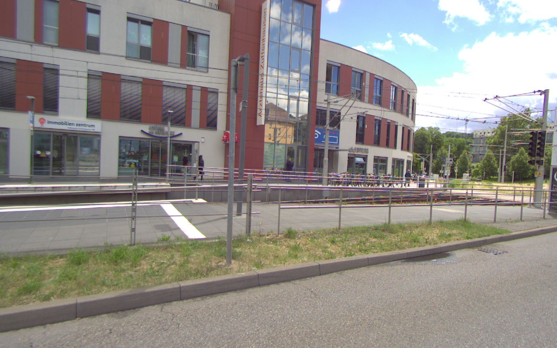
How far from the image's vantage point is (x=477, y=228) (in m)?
8.08

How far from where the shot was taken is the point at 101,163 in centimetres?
2175

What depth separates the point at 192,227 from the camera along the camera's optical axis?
6411mm

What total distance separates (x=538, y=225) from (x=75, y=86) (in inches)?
946

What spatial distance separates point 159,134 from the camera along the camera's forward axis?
2314 centimetres

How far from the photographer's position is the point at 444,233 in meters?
7.33

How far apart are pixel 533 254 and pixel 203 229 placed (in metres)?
6.23

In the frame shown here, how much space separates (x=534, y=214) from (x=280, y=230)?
32.5ft

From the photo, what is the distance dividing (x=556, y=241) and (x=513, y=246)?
1.62m

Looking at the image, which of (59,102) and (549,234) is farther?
(59,102)

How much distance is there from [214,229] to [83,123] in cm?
1890

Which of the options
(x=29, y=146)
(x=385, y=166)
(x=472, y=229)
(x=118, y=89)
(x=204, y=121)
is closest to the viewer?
(x=472, y=229)

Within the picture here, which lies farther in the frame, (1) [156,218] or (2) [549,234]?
(2) [549,234]

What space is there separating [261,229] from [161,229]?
6.10ft

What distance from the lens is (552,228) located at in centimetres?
925

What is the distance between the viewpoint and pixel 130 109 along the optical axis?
2244cm

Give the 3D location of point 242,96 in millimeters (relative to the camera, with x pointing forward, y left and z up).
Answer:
(7958, 857, 1785)

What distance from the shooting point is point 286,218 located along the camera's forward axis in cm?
771

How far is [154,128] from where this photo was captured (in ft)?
75.6

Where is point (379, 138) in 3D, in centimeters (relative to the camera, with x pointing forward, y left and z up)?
(3493, -1070, 360)

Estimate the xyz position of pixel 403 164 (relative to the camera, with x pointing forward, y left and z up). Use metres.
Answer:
(41.06, -15.59, 1.09)

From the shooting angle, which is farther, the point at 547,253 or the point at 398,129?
the point at 398,129

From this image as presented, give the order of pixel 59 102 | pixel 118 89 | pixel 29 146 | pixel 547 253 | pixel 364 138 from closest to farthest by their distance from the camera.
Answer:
1. pixel 547 253
2. pixel 29 146
3. pixel 59 102
4. pixel 118 89
5. pixel 364 138
